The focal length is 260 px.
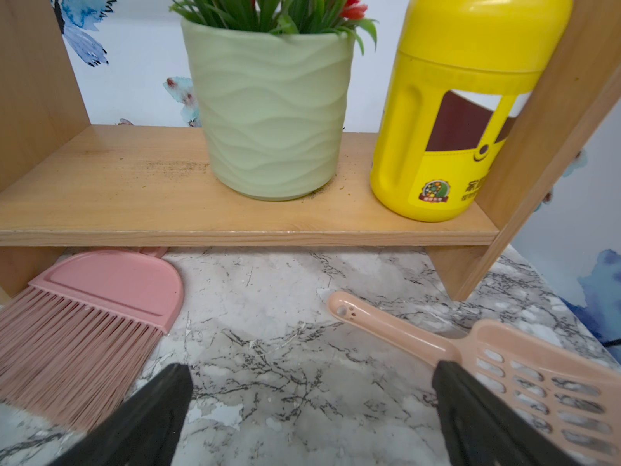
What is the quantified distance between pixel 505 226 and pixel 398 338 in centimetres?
10.2

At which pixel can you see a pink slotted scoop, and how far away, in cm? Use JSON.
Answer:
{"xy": [535, 374], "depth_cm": 18.6}

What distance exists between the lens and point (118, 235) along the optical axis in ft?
0.522

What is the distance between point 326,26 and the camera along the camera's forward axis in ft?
0.483

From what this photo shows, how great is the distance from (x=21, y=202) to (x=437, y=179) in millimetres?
270

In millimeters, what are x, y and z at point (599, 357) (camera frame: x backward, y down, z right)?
(-201, 88, 218)

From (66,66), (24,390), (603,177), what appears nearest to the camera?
(24,390)

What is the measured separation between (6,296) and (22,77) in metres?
0.150

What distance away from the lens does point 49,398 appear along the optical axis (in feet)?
0.493

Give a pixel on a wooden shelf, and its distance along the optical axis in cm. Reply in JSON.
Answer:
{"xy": [131, 189], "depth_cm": 18.6}

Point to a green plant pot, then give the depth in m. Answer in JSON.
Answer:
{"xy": [273, 113], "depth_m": 0.143}

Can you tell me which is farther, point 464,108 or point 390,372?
point 390,372

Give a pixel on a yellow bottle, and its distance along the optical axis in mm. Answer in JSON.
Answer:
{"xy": [454, 121], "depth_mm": 137}

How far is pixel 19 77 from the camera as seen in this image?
0.182 meters

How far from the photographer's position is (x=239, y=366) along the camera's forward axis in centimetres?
17.5

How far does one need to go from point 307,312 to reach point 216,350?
0.071 m

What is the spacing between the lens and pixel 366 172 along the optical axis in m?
0.221

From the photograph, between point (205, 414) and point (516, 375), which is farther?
point (516, 375)

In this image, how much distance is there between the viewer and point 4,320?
7.05 inches

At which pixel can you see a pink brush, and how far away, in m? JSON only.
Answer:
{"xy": [91, 318], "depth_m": 0.184}

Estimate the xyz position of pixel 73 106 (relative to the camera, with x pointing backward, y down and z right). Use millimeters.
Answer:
(-231, -108, -216)

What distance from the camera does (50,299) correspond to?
0.193 meters
